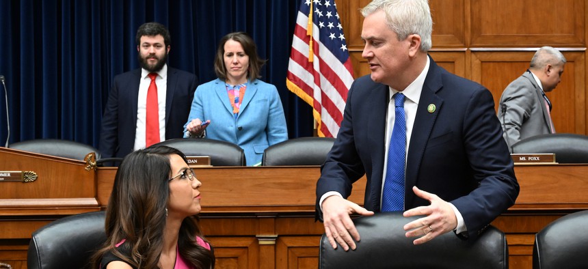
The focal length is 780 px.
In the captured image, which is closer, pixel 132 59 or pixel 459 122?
pixel 459 122

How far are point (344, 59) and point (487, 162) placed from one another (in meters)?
4.07

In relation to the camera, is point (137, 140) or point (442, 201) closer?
point (442, 201)

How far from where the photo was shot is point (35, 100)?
6676 millimetres

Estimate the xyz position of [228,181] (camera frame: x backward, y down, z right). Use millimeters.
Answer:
(-3818, 230, -321)

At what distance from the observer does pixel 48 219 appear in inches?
143

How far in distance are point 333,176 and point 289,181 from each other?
1309 millimetres

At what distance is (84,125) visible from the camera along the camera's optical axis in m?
6.64

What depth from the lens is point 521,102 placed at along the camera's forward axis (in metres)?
5.58

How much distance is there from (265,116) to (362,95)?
2.66 meters

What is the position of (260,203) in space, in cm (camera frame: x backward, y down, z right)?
(-377, 34, -16)

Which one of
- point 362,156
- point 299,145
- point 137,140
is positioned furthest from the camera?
point 137,140

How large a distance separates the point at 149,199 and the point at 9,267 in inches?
27.9

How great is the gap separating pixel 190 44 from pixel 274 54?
726 mm

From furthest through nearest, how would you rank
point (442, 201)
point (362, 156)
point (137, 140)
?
point (137, 140) > point (362, 156) > point (442, 201)

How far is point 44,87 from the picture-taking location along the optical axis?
6.59 metres

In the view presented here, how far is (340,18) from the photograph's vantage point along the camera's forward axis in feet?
21.7

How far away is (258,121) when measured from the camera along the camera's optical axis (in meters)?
5.21

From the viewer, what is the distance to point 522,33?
21.8 feet

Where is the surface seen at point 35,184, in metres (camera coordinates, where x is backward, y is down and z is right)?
(-3.64, 0.24, -1.21)

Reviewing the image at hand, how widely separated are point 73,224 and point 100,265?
7.9 inches

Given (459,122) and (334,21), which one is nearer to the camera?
(459,122)

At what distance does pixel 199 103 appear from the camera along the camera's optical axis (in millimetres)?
5312
